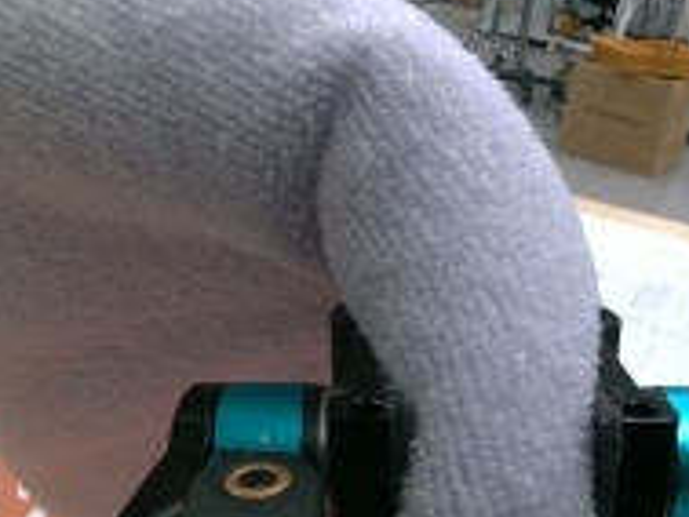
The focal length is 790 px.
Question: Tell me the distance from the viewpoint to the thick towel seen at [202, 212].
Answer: around 9 cm

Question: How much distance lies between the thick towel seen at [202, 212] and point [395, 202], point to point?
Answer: around 2 cm

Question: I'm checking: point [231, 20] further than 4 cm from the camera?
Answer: yes

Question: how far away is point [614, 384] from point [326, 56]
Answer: around 5 cm

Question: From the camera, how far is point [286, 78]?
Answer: around 8 cm

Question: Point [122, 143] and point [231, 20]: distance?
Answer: around 2 cm

